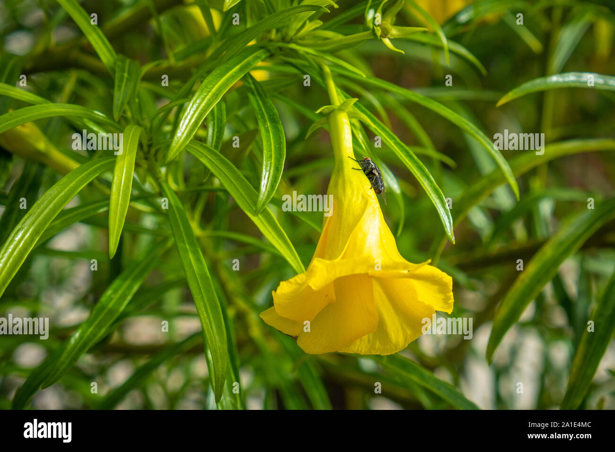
(1) What is the distance between the black fly at (371, 175) and the green leaf at (201, 290), measured point to point?
Solution: 2.2 in
(2) what is distance of the black fly at (371, 175) to the camera
Solution: 7.5 in
(3) Length of the black fly at (371, 175) (longest side)?
Solution: 0.6 in
